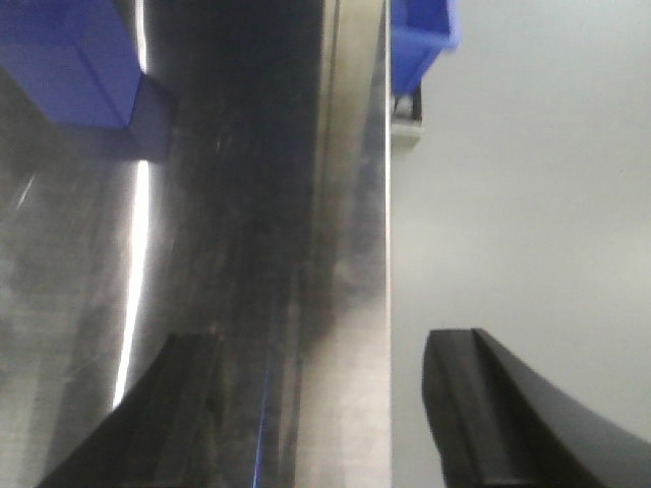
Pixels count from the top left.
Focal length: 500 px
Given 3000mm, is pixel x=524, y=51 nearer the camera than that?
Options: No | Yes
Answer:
Yes
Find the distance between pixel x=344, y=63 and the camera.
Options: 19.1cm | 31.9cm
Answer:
31.9cm
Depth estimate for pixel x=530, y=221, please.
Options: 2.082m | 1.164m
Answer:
1.164m
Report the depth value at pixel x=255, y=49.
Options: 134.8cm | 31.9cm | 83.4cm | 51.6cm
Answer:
31.9cm
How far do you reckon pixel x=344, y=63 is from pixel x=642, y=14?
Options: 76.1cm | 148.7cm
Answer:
148.7cm
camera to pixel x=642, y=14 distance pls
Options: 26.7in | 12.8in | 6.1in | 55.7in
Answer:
55.7in
